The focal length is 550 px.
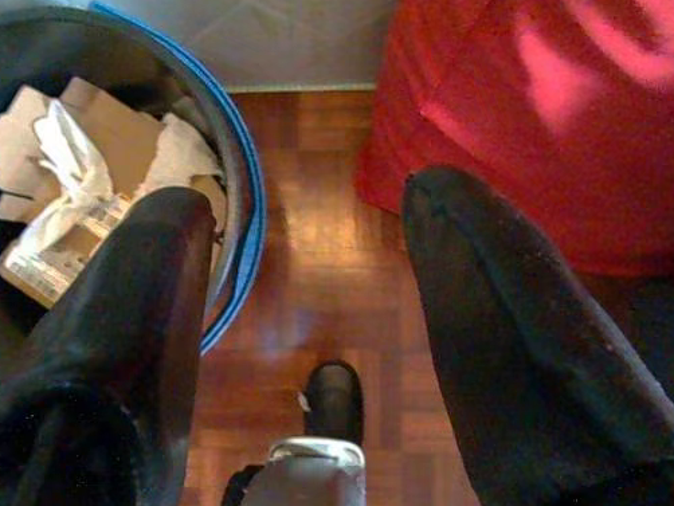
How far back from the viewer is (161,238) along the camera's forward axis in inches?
2.86

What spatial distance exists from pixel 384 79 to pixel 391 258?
0.27 meters

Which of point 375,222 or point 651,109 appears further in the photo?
point 375,222

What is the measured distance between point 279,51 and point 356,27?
92 mm

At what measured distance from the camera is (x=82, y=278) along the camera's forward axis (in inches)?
2.57

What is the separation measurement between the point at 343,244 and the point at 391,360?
0.15 m

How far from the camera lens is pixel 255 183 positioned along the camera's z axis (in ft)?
1.56

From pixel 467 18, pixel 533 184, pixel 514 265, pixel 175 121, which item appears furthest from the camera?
pixel 175 121

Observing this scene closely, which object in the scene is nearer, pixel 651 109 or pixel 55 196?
pixel 651 109

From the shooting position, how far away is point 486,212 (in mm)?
77

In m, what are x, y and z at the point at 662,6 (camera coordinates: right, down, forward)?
(0.122, -0.093, 0.214)

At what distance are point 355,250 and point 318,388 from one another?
0.17 m

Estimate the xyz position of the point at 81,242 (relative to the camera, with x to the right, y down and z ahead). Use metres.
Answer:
(-0.264, -0.011, 0.541)

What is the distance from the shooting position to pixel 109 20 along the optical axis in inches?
15.93

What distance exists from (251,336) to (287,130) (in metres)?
0.26

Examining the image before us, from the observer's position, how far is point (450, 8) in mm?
304

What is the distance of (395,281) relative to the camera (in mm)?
668

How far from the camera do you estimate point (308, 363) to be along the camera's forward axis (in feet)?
2.18

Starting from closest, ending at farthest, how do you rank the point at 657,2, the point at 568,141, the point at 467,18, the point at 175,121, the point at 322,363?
the point at 657,2 → the point at 467,18 → the point at 568,141 → the point at 175,121 → the point at 322,363

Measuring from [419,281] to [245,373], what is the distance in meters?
0.60

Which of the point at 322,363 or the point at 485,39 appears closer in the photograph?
the point at 485,39

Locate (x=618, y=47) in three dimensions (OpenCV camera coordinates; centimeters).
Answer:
(12.5, -9.2, 25.3)

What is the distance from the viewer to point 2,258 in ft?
1.63
